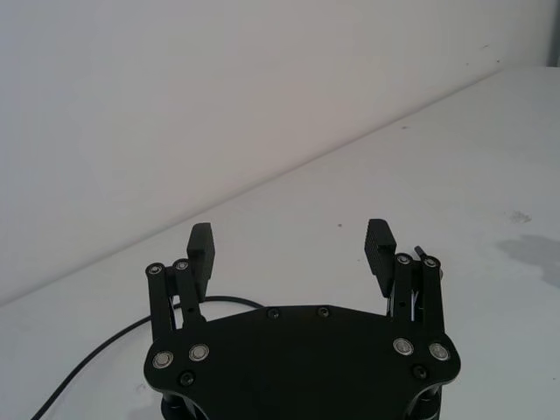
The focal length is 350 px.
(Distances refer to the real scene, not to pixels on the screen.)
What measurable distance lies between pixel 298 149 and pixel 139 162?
9.43 inches

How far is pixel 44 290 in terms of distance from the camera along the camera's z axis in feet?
1.388

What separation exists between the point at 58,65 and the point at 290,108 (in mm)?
289

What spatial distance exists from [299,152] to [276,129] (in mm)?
64

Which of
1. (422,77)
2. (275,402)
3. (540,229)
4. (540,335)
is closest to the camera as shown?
(275,402)

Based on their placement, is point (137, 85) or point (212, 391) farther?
point (137, 85)

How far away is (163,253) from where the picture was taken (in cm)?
44.3

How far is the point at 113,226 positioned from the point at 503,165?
20.23 inches

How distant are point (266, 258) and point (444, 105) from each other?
488 mm

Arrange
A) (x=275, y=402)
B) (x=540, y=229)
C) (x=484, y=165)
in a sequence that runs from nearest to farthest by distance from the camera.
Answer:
(x=275, y=402), (x=540, y=229), (x=484, y=165)

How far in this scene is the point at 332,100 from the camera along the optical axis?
1.779ft

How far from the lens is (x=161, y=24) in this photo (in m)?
0.365

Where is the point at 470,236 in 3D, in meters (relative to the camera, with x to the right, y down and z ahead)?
(0.200, 0.026, 0.357)

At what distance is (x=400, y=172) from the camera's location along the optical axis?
1.606ft

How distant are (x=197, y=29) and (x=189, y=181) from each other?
0.184 m

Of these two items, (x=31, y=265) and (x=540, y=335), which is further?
(x=31, y=265)

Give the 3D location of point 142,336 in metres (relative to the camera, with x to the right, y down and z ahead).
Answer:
(-0.135, 0.123, 0.338)

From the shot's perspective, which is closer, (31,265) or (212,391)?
(212,391)

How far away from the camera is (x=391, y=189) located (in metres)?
0.460

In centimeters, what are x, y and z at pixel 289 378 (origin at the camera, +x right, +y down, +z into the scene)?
(0.3, 4.5, 9.3)

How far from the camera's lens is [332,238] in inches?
15.97

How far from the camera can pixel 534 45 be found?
0.783 metres

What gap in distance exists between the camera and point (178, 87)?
0.397 meters
